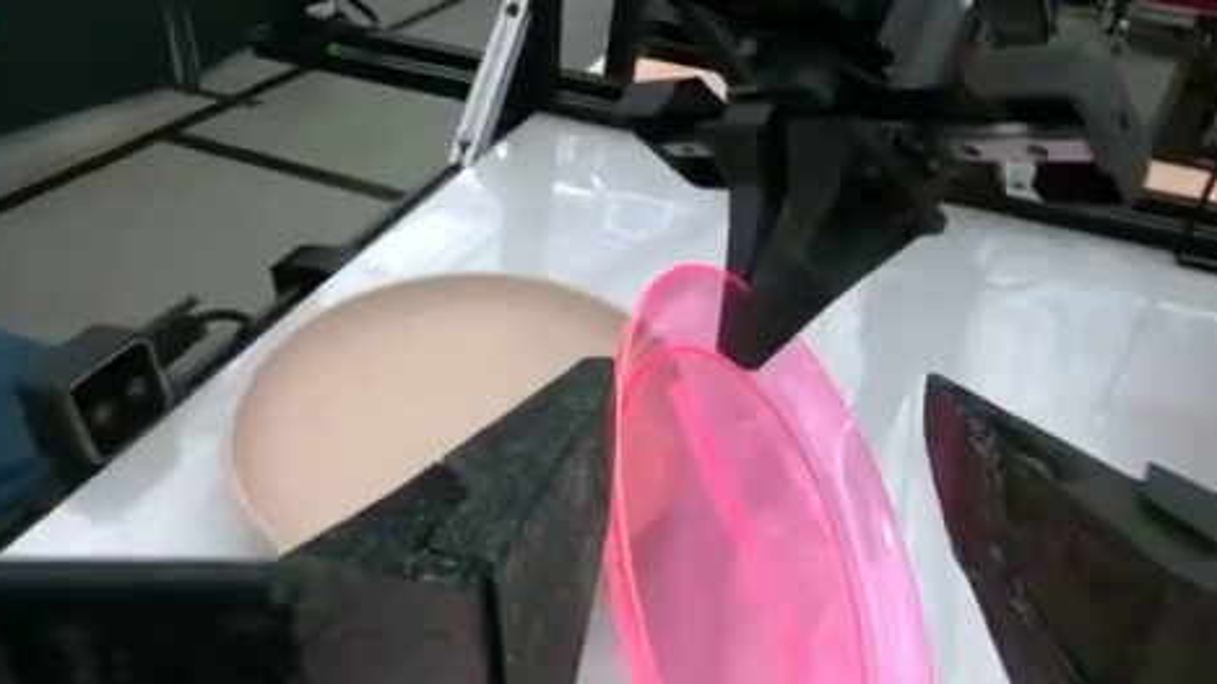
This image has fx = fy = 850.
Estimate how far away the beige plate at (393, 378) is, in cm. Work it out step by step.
Actual size ≈ 17.5 cm
Edge pixels: (234, 479), (547, 283)
Size in pixels = sqrt((547 - 234)^2 + (479 - 283)^2) = 369 px
Depth = focal length * actual size / size in pixels = 850 * 17.5 / 369 = 40.3 cm
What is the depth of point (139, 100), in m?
2.459
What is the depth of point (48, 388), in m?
0.330
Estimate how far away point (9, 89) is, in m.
2.064
